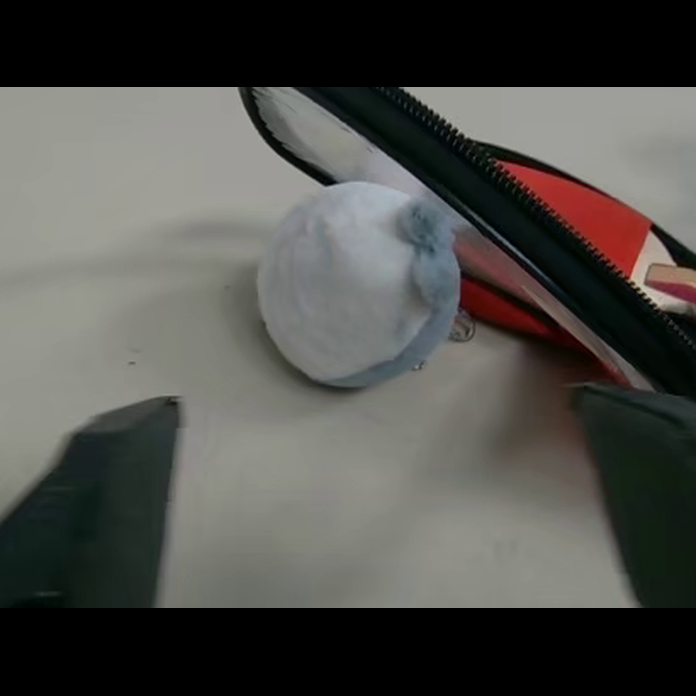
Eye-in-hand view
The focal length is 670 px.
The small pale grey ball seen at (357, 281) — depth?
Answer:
Estimated at 7.6 inches.
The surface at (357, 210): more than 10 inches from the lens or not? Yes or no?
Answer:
no
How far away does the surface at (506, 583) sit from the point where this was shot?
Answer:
Around 7.3 inches.
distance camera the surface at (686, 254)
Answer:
Close to 13.9 inches.
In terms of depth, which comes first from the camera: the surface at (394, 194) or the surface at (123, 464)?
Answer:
the surface at (123, 464)
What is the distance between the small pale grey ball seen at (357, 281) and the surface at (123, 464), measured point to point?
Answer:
Around 4.9 inches.
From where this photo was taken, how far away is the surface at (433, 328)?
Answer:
Looks like 8.1 inches.
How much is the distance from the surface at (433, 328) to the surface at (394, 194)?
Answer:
I'd say 1.7 inches.
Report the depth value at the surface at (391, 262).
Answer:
The depth is 7.6 inches.
